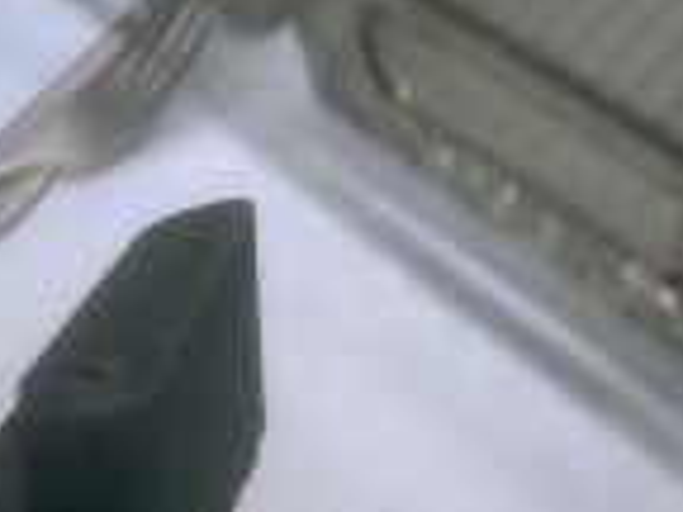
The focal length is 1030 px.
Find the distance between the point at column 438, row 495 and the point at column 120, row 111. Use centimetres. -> 13.0
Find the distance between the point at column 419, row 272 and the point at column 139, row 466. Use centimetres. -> 17.6
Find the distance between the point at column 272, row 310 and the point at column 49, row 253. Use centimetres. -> 6.0
